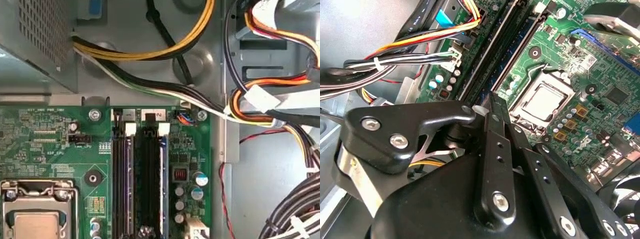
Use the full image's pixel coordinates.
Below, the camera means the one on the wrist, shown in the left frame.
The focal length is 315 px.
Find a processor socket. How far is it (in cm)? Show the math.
Position in the image: (37, 236)
Opposite edges: (3, 229), (75, 226)
Apparent size = √((75 - 3)² + (229 - 226)²) = 72 px
Real size ≈ 4.8 cm
Distance from the camera = focal length × real size / apparent size = 315 × 4.8 / 72 = 21.0 cm
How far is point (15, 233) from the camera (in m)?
0.208
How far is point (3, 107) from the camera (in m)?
0.213
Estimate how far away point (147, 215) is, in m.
0.191
